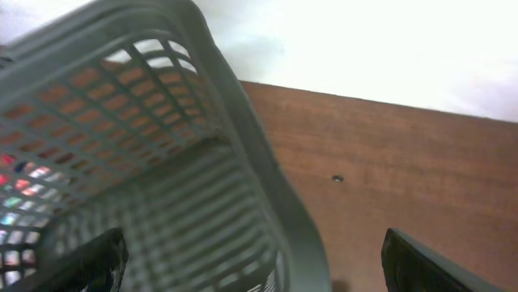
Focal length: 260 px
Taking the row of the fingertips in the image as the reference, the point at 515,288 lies below it.
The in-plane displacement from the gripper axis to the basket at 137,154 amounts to 18.7 centimetres to the left and 11.2 centimetres down.
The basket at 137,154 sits 36.4 centimetres from the gripper's fingertips.
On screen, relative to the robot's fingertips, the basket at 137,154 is higher.
